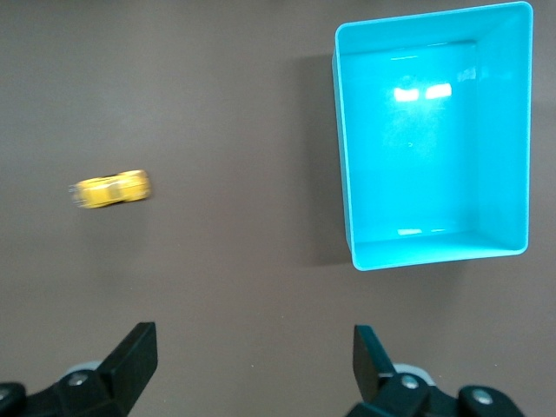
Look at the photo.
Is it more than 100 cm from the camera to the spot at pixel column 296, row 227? no
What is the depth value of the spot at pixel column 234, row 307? The range from the camera to the spot at pixel column 234, row 307 is 58.5 cm.
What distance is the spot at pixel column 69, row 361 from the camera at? The camera sees the spot at pixel column 69, row 361 at a depth of 60.8 cm.
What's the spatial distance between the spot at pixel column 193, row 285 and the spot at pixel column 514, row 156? The real-world distance between the spot at pixel column 193, row 285 and the spot at pixel column 514, row 156 is approximately 52.6 cm.
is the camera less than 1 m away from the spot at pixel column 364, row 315 yes
